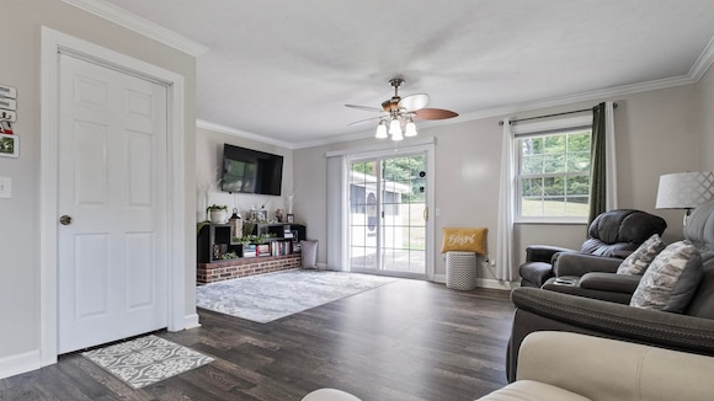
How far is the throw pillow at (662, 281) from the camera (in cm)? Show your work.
Edges: (688, 240), (653, 310)
Actual size ≈ 31.9 cm
Apparent size = √((688 − 653)² + (310 − 240)²) = 78 px
Focal length ≈ 350 px
Depth = focal length × actual size ÷ apparent size = 350 × 31.9 ÷ 78 = 143.1 cm
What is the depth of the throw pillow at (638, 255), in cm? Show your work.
Edges: (617, 274), (660, 236)
Actual size ≈ 36.3 cm
Apparent size = √((660 − 617)² + (274 − 236)²) = 57 px
Depth = focal length × actual size ÷ apparent size = 350 × 36.3 ÷ 57 = 222.9 cm
